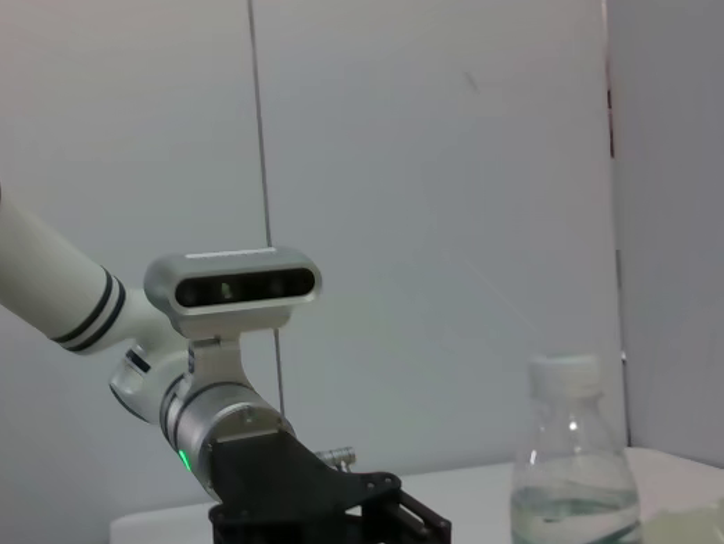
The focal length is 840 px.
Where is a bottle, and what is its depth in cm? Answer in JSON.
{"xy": [572, 539], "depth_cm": 38.4}
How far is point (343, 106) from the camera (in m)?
0.878
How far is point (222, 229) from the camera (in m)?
0.857
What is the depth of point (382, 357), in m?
0.911
